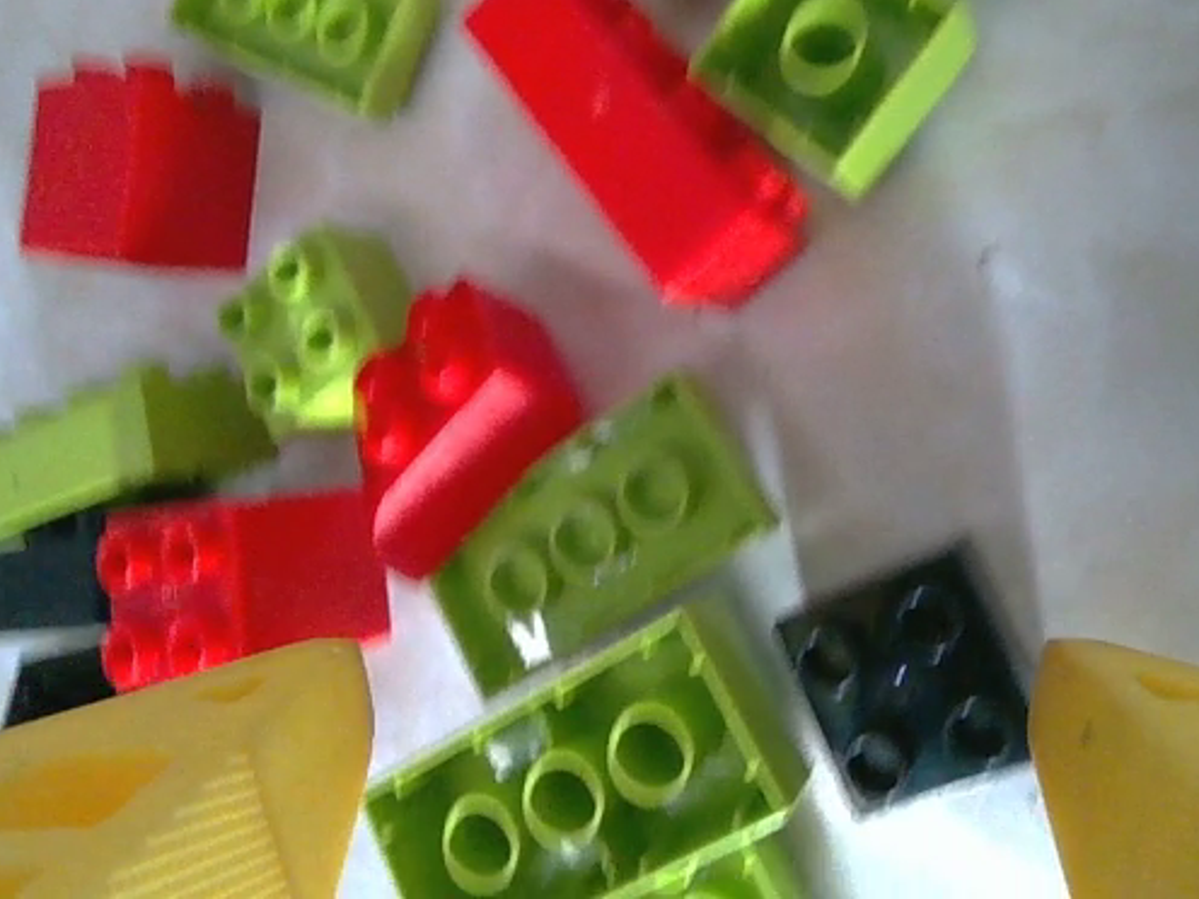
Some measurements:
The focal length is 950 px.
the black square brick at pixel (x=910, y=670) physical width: 0.030 m.
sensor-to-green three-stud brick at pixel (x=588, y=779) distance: 0.140 m.
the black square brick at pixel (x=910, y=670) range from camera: 0.139 m.
